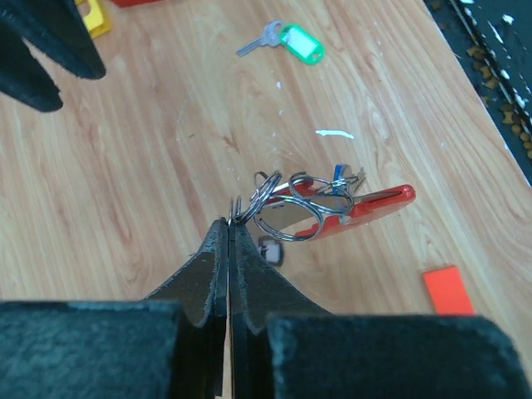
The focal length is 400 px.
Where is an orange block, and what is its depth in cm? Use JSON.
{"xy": [443, 279], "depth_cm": 29.8}
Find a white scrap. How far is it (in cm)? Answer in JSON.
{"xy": [324, 133], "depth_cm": 35.4}
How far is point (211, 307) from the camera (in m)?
0.076
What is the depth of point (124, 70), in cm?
45.5
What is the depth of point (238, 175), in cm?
38.6
